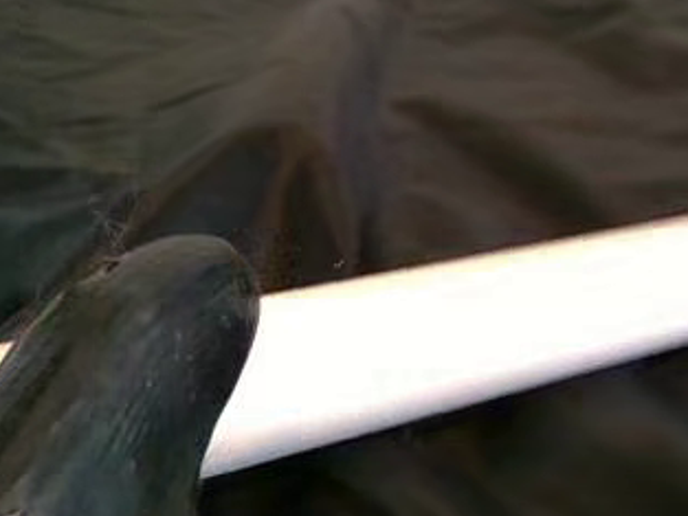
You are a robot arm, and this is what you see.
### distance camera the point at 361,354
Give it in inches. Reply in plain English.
From where the picture was taken, the point at 361,354 is about 7.4 inches away.

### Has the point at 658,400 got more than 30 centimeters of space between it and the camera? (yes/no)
No

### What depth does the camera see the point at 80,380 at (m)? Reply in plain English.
The camera sees the point at 80,380 at a depth of 0.069 meters.

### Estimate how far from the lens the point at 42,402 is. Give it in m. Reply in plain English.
The distance between the lens and the point at 42,402 is 0.068 meters.

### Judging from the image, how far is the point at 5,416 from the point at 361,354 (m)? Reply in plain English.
The point at 5,416 and the point at 361,354 are 0.124 meters apart.

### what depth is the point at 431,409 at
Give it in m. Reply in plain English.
The camera sees the point at 431,409 at a depth of 0.193 meters.

